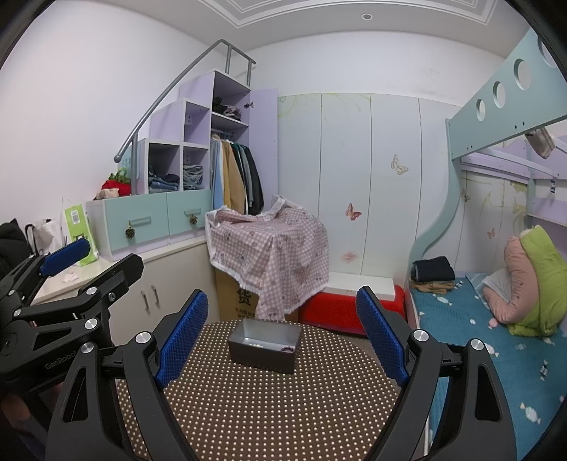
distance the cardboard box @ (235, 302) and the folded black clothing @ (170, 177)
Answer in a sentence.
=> I'd say 85.4 cm.
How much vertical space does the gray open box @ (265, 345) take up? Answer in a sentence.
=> It's 6.9 cm tall.
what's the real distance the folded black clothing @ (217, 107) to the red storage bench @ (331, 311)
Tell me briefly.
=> approx 173.6 cm
